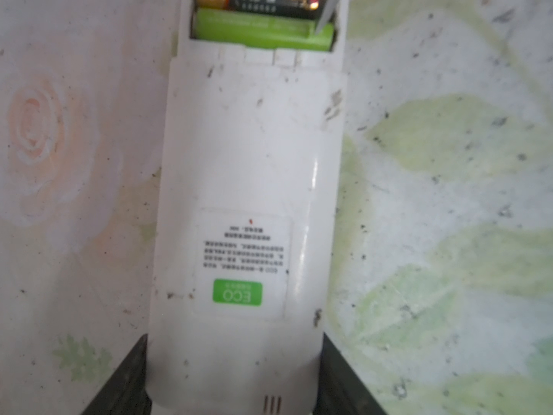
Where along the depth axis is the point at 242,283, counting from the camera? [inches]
3.1 in
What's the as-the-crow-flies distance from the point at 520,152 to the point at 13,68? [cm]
21.0 cm
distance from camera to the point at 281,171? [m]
0.078 m
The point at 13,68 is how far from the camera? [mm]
106 mm
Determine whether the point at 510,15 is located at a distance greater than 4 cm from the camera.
yes
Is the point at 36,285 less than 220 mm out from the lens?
yes
